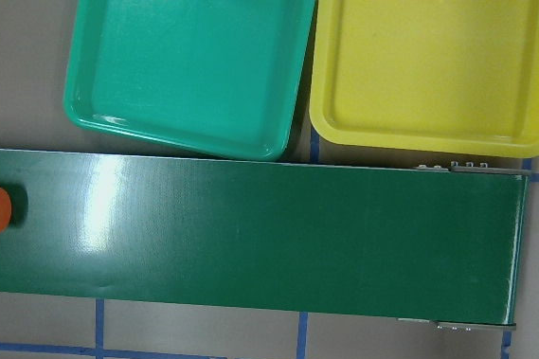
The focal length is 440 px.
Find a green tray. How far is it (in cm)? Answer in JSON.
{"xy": [194, 75], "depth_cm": 49.9}
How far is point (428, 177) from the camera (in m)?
0.429
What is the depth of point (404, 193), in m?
0.432
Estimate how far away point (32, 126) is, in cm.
51.6
